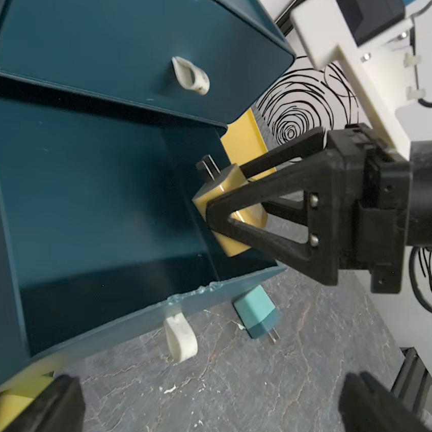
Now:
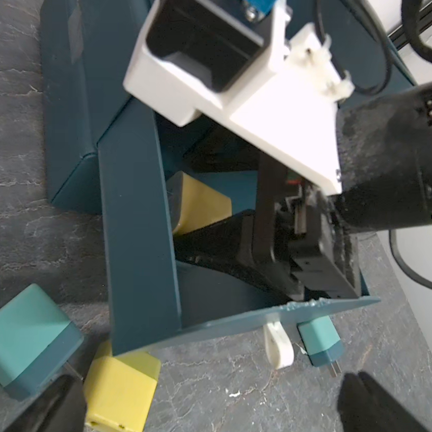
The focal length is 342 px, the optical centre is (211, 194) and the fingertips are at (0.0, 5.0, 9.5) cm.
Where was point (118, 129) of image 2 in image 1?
out of view
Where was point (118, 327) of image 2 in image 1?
out of view
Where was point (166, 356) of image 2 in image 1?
[87, 371]
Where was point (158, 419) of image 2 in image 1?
out of view
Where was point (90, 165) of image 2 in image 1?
out of view
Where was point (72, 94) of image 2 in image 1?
out of view
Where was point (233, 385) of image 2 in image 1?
[168, 381]
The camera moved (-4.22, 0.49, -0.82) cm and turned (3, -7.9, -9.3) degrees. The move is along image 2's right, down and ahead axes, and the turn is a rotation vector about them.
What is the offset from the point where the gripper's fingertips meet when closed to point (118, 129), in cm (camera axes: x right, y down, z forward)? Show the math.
Match in image 1: out of view, so can't triangulate
Depth ≈ 19.1 cm
Right of the camera ≈ -5.2 cm
Down from the camera ≈ -3.4 cm
From the fingertips = (right, down, depth) - fingertips = (-5.2, -3.4, 19.1) - (0.0, 5.0, 9.5) = (-5.2, -8.4, 9.6) cm
Would the fingertips close on that exact spot? no
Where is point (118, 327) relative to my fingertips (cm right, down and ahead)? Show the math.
Match in image 1: out of view, so can't triangulate
Depth ≈ 16.3 cm
Right of the camera ≈ -4.4 cm
Down from the camera ≈ 5.9 cm
From the fingertips = (right, down, depth) - fingertips = (-4.4, 5.9, 16.3) - (0.0, 5.0, 9.5) = (-4.4, 0.9, 6.8) cm
Would the fingertips close on that exact spot? no
